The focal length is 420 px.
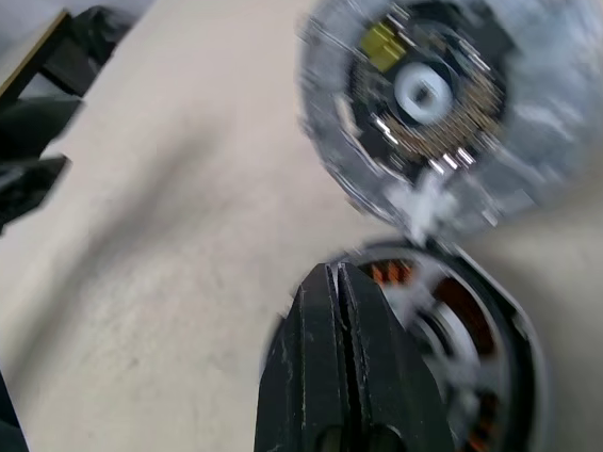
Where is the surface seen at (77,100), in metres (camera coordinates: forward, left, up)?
(0.247, 0.136, 0.076)

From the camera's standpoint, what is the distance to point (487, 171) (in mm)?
114

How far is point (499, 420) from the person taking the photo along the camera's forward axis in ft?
0.330

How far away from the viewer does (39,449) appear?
240 millimetres

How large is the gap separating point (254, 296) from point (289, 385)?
0.140 m

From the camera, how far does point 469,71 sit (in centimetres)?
11.3

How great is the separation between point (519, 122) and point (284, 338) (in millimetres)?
80

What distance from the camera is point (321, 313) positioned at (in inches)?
3.06

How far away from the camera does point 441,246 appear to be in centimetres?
12.9

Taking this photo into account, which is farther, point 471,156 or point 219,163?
point 219,163

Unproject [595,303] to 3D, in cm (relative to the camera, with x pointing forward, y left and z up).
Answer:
(12.2, -8.4, -2.2)

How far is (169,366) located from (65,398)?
0.090 m

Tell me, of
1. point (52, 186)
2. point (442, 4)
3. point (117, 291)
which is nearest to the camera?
point (442, 4)

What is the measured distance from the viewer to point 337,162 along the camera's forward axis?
146 millimetres

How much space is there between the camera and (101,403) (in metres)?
0.228

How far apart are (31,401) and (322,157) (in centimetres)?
25.9

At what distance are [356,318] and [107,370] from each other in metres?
0.215

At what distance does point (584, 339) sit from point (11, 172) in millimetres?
222

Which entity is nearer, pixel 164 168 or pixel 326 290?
pixel 326 290

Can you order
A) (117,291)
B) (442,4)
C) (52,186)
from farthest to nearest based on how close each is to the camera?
1. (117,291)
2. (52,186)
3. (442,4)

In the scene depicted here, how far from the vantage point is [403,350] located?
7.1cm

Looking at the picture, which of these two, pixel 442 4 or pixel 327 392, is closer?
pixel 327 392

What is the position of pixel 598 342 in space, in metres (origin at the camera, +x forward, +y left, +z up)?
(0.116, -0.081, -0.032)
